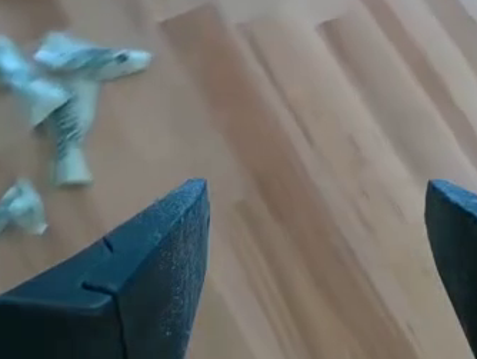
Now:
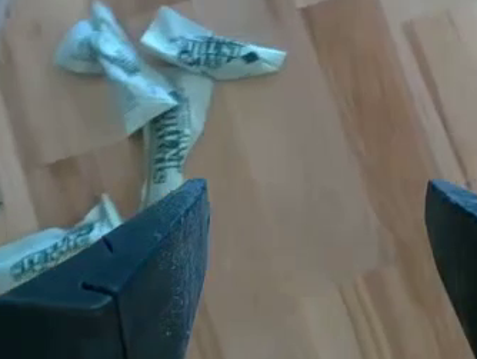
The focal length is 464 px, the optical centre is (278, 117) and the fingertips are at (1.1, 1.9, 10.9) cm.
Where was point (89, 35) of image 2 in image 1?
out of view
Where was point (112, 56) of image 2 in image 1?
[12, 72]
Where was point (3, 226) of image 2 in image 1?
out of view
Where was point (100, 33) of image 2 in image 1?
[1, 56]
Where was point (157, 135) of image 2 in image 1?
[57, 124]
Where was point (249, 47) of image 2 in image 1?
[121, 51]
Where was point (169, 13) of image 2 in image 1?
[56, 36]
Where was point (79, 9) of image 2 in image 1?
out of view
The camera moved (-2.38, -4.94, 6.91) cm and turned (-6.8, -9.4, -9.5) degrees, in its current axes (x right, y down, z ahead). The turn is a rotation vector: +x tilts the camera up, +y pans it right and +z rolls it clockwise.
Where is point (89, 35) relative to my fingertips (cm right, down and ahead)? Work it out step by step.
In image 1: out of view, so can't triangulate
Depth by eye ≈ 19.3 cm
Right of the camera = (x - centre x) * depth / focal length = (89 - 278) * 19.3 / 464 = -7.9 cm
Down from the camera = (y - centre y) * depth / focal length = (35 - 117) * 19.3 / 464 = -3.4 cm
Offset = (right, down, depth) - fingertips = (-7.9, -3.4, 19.3) - (1.1, 1.9, 10.9) = (-9.0, -5.3, 8.4) cm
Is that point where the fingertips would close? no
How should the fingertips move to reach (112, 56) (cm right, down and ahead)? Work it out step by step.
In image 1: (12, 72)
Lens distortion: small
With the camera's turn undone = (12, 72) rotated by (6.8, 9.4, 9.5) degrees = (115, -14)
Parallax in y = -14 - 56 = -70 px
Pixels from centre = -14 - 117 = -131 px
Depth = (focal length * move down - pixels from centre * move ahead) / parallax = (464 * (-4.94) - (-131) * 6.91) / (-70) = (-2292.16 - (-905.21)) / (-70) = -1386.95 / (-70) = 19.8 cm
Right of the camera = (x - centre x) * depth / focal length = (112 - 278) * 19.8 / 464 = -7.1 cm
Down from the camera = (y - centre y) * depth / focal length = (56 - 117) * 19.8 / 464 = -2.6 cm
Offset = (right, down, depth) - fingertips = (-7.1, -2.6, 19.8) - (1.1, 1.9, 10.9) = (-8.2, -4.5, 8.9) cm
Is that point where the fingertips would close? no
